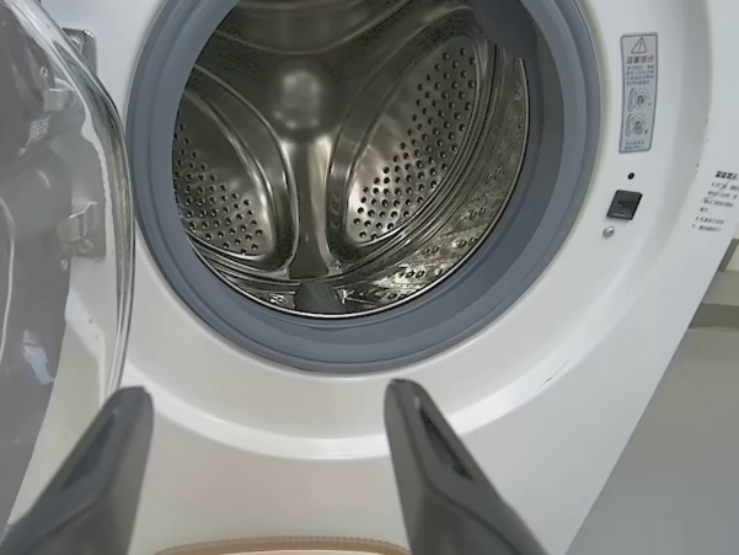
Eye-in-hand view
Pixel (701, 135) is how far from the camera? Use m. 0.457 metres
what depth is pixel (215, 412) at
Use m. 0.484 metres
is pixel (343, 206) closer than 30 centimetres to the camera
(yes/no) no
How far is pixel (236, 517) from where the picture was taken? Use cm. 52.6 centimetres
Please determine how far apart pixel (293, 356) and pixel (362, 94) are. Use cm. 36.0 centimetres
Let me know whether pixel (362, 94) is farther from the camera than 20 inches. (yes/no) yes
